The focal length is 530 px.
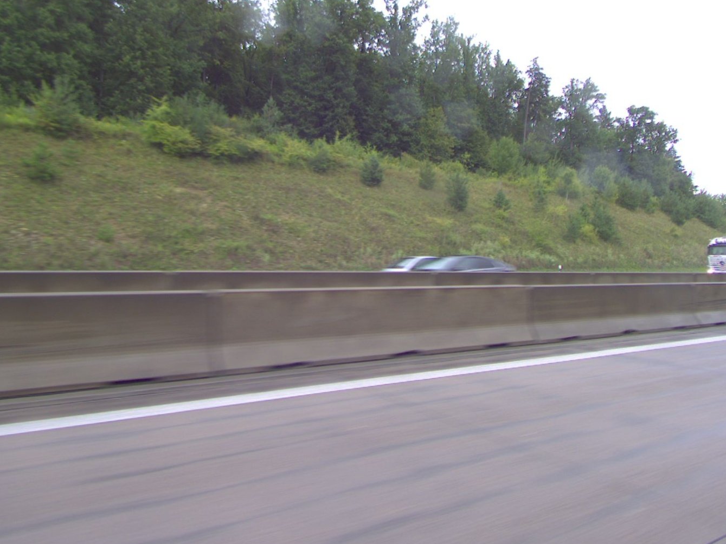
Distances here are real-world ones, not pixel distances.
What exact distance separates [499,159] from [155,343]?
57.8 meters

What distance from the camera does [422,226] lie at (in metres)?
43.5

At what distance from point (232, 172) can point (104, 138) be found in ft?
29.4

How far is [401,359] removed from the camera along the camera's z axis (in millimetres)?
7728

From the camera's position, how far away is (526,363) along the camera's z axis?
7662 mm

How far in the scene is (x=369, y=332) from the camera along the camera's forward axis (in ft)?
26.2

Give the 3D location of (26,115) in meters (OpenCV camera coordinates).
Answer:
(-22.21, -9.96, 33.52)

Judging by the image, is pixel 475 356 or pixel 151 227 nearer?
pixel 475 356

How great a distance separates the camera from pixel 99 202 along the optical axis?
2979 cm

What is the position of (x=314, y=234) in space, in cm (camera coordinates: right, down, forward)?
(-331, -244, 3606)

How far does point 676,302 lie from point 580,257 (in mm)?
44315

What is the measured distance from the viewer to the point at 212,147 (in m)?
39.1

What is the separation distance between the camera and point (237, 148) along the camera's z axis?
40389 millimetres

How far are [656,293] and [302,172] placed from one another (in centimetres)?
3496

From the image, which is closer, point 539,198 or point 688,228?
point 688,228

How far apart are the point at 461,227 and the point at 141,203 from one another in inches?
1037

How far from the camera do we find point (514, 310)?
9.94 meters

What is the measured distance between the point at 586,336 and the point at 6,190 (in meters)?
29.7

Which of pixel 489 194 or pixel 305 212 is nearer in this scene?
pixel 305 212

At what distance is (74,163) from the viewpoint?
31.8m

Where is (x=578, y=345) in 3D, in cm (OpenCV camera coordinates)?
(358, 117, 924)

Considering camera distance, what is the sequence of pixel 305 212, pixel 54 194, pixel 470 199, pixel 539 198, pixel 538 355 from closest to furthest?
pixel 538 355
pixel 54 194
pixel 305 212
pixel 470 199
pixel 539 198

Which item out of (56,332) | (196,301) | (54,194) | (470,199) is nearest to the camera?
(56,332)
